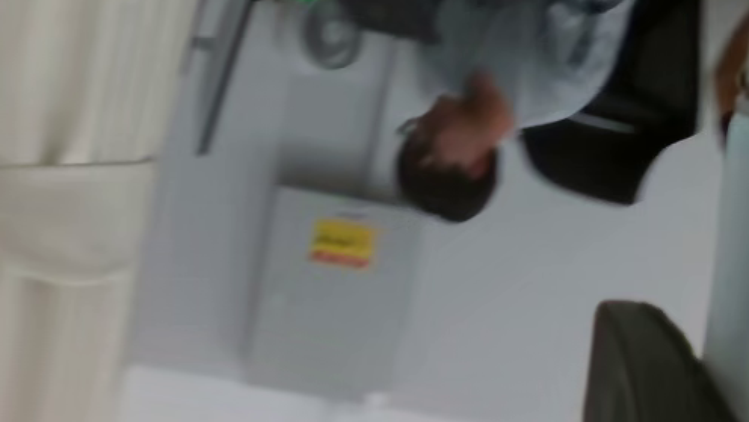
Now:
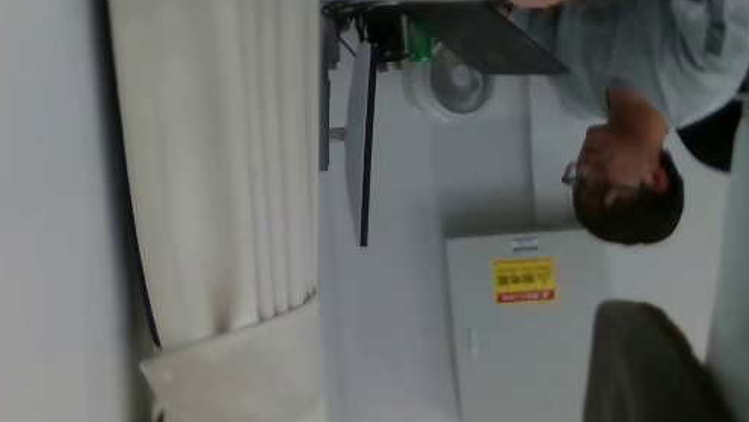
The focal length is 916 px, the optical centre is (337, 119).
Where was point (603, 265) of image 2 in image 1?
[418, 245]
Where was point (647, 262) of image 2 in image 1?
[457, 252]
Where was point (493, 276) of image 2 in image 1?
[313, 232]
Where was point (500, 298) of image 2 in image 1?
[316, 255]
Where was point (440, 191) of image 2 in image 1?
[284, 139]
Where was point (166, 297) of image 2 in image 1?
out of view
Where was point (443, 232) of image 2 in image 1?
[276, 180]
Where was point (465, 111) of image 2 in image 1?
[329, 66]
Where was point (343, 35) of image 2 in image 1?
out of view
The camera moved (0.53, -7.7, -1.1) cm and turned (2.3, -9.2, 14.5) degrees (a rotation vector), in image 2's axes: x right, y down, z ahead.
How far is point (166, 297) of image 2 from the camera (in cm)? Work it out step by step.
Same point in image 1: out of view, so can't triangulate
Depth by eye: about 83.7 cm
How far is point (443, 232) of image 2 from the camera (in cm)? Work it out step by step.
Same point in image 1: (276, 180)
Lens distortion: small
Corrected for the turn = (276, 180) rotated by (-2.3, 9.2, -14.5) degrees = (444, 212)
Disparity in y = 212 - 232 = -20 px
Pixels from centre = 212 - 119 = 93 px
Depth = (focal length * move down - pixels from centre * move ahead) / disparity = (916 * (-7.7) - 93 * (-1.1)) / (-20) = (-7053.2 - (-102.3)) / (-20) = -6950.9 / (-20) = 347.5 cm
